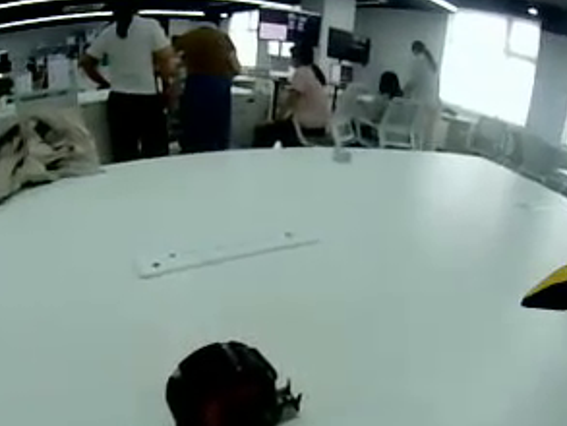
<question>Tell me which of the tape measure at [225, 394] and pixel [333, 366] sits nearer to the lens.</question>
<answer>the tape measure at [225, 394]</answer>
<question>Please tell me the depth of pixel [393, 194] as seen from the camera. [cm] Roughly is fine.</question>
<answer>101 cm</answer>
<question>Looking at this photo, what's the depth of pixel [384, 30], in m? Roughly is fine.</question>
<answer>6.55 m</answer>
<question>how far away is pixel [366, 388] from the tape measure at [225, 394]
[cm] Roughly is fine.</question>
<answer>17 cm</answer>
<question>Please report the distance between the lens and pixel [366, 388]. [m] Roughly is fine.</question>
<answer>0.38 m</answer>
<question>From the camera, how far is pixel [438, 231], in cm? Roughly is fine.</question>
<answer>83 cm</answer>
